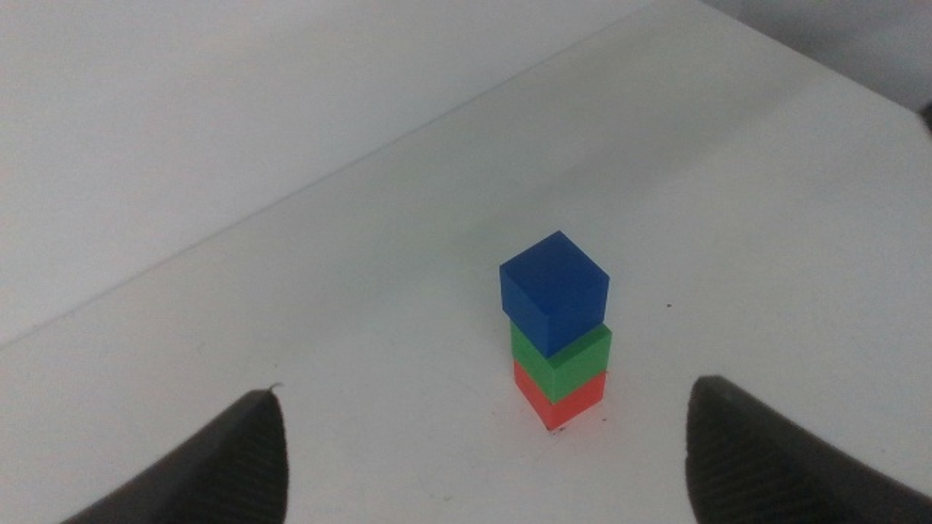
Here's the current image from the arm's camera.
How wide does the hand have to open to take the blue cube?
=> 6.8 cm
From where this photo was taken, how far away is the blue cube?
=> 41.0 cm
